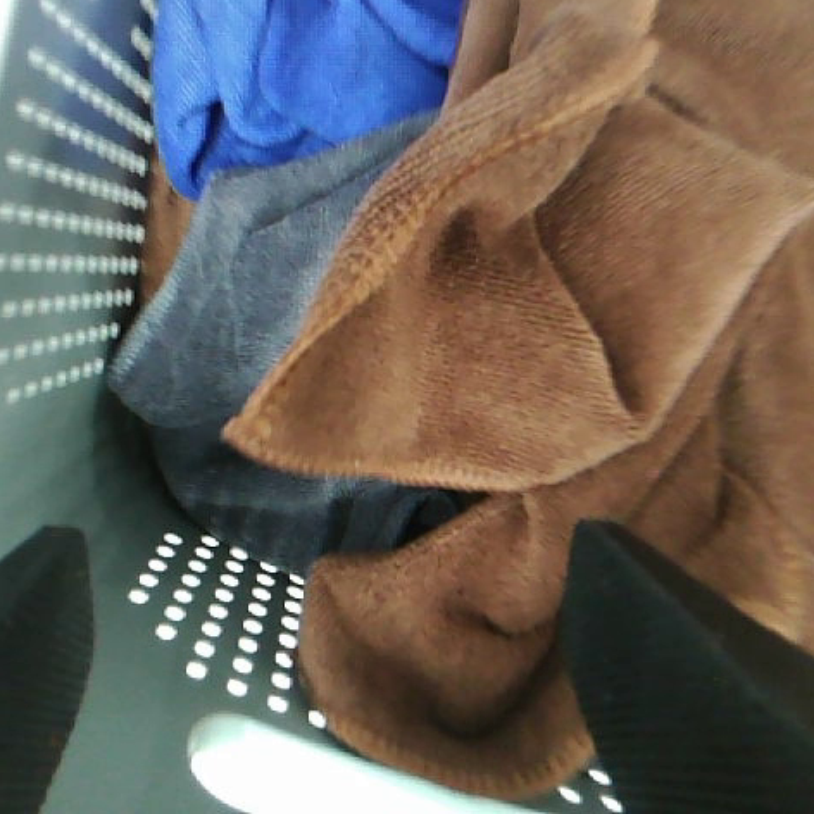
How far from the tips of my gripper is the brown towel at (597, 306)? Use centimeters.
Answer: 8.4
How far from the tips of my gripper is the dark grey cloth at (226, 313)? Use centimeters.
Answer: 10.4
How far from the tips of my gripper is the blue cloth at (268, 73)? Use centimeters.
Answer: 13.4
